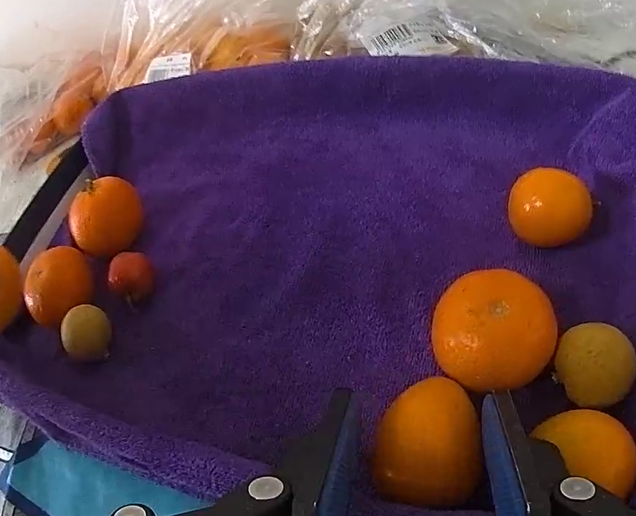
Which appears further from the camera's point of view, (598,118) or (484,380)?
(598,118)

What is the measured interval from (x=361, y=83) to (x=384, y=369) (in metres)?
0.151

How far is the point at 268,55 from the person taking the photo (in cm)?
29.1

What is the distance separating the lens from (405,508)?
0.098 m

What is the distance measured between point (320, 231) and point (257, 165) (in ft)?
0.219

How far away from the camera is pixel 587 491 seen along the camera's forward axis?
63 millimetres

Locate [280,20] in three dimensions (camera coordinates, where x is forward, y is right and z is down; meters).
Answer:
(0.304, -0.035, -0.173)

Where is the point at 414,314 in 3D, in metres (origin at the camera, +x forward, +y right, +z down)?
(0.161, 0.034, 0.020)

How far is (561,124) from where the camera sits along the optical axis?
192 mm

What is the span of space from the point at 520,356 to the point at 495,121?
133mm

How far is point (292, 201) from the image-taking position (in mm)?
215

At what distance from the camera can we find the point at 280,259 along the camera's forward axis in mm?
194

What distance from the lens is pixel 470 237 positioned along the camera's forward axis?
0.176m

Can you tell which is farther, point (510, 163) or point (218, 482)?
point (510, 163)

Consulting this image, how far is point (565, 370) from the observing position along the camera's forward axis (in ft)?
0.384

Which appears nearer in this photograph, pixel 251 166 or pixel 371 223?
pixel 371 223

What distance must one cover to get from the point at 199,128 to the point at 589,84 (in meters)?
0.220
